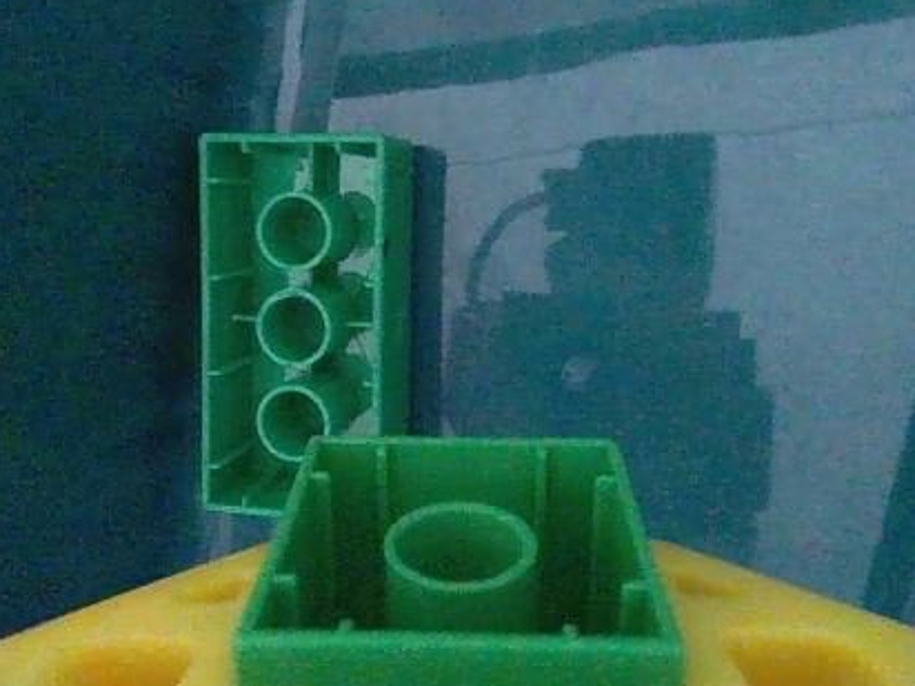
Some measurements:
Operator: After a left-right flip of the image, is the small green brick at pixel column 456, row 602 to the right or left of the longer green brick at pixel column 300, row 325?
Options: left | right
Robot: left
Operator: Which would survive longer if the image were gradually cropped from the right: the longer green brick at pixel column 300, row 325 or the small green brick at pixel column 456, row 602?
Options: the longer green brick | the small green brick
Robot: the longer green brick
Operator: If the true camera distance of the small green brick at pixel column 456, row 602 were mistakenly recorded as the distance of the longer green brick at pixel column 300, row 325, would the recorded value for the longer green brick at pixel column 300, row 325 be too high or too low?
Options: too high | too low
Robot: too low
